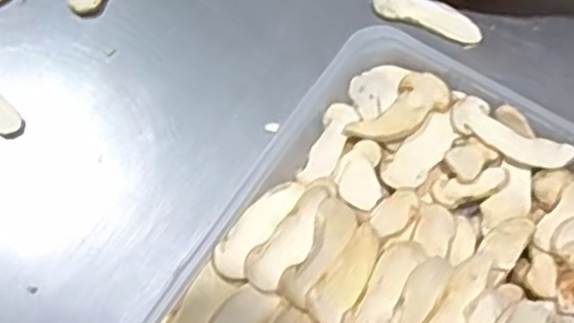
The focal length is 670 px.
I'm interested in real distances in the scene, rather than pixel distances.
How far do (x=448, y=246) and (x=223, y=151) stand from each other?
0.376 feet

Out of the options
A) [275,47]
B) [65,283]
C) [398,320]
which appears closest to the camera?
[398,320]

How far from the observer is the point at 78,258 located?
12.05 inches

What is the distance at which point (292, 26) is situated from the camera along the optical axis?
35.7 cm

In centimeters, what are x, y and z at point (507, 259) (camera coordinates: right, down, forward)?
(9.5, 4.2, 29.5)

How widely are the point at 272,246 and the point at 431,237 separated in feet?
0.236

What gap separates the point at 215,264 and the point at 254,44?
126 millimetres

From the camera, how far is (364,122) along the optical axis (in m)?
0.315

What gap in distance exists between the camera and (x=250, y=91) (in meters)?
0.341

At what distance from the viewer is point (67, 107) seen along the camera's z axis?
33.7 cm

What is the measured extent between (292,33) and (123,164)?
11.4cm

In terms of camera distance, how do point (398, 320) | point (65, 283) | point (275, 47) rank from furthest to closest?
1. point (275, 47)
2. point (65, 283)
3. point (398, 320)

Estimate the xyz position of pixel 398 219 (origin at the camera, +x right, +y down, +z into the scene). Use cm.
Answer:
(5.0, 2.6, 30.5)

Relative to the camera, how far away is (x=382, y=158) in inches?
12.36

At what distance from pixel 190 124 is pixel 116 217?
0.060m

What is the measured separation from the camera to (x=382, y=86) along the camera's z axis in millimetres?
322

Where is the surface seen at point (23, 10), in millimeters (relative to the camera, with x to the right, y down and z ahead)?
(-147, -84, 361)

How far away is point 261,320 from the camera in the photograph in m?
0.278

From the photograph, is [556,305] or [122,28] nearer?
[556,305]

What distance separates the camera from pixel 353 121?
0.319 meters

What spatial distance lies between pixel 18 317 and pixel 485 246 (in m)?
0.211

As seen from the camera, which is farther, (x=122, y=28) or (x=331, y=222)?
(x=122, y=28)

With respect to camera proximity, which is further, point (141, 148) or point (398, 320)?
point (141, 148)
